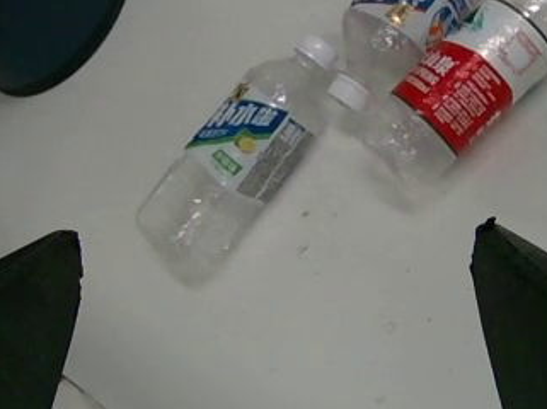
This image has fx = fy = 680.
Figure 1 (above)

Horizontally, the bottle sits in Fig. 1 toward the right.
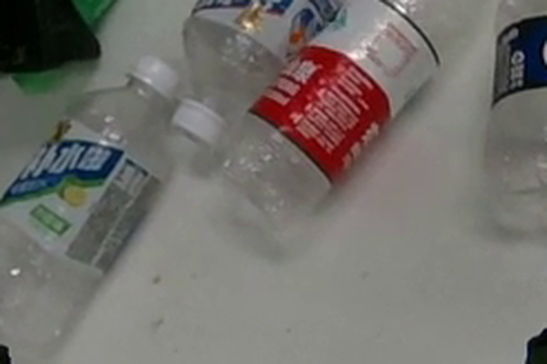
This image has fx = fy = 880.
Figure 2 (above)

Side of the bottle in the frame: right.
